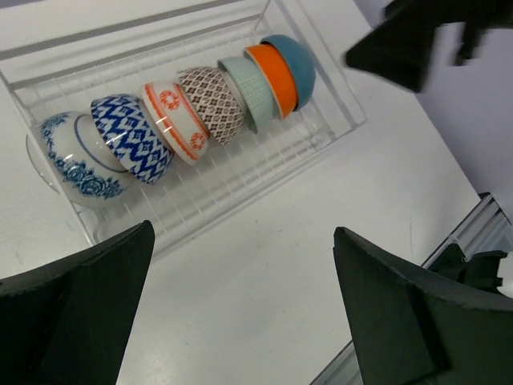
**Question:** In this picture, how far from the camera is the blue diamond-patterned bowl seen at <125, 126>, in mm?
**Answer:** roughly 325 millimeters

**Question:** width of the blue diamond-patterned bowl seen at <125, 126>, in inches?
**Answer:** roughly 2.1 inches

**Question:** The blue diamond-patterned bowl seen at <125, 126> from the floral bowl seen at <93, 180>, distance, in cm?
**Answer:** roughly 6.4 centimeters

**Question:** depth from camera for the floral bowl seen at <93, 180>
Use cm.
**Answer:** roughly 31.9 centimeters

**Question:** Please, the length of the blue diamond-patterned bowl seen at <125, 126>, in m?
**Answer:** roughly 0.106 meters

